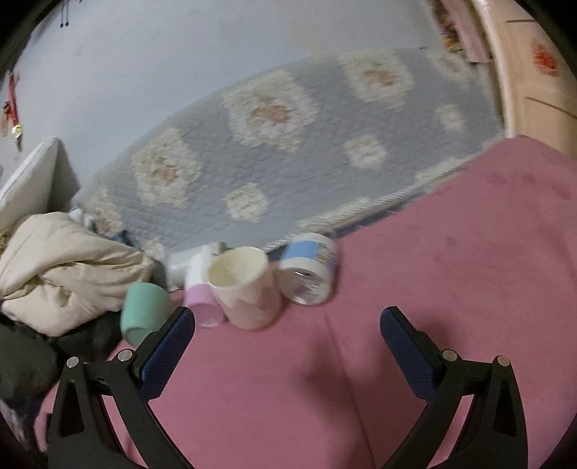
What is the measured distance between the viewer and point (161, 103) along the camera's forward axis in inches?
17.52

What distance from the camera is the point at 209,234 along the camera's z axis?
499 millimetres

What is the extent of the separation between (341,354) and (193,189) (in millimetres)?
458

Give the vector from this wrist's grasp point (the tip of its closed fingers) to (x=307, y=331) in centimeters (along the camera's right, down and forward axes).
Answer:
(2.5, 7.8, 14.4)

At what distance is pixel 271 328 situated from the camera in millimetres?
290

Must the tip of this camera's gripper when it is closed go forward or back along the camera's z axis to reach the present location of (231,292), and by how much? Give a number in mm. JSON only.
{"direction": "forward", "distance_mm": 117}

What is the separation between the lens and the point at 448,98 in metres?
0.388

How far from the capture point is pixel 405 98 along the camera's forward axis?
15.97 inches

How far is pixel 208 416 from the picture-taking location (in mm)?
192

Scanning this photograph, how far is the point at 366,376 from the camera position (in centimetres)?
18.9

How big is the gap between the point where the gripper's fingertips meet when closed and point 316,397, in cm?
14.1

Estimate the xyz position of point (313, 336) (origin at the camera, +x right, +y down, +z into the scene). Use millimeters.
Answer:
(33, 117, 264)

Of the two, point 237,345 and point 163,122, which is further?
point 163,122

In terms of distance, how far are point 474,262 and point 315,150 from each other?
377 mm

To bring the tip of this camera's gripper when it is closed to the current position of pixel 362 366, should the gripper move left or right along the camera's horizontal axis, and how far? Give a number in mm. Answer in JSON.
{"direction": "right", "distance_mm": 78}

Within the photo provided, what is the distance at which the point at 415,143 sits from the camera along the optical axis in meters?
0.429

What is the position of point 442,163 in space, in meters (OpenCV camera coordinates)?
(0.380, -0.198, 0.423)

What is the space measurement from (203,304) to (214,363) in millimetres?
84

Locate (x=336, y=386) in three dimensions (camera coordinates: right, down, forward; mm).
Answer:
(51, 150, 195)

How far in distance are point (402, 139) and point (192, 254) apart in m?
0.521

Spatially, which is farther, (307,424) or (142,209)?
(142,209)

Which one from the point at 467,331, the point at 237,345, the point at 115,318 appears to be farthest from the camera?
the point at 115,318

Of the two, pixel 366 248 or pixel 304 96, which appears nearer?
pixel 366 248

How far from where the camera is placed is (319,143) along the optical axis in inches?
17.65

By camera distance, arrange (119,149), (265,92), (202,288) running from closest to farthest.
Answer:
1. (202,288)
2. (265,92)
3. (119,149)

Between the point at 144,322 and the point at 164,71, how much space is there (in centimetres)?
61.3

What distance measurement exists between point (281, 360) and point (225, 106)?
1.649 ft
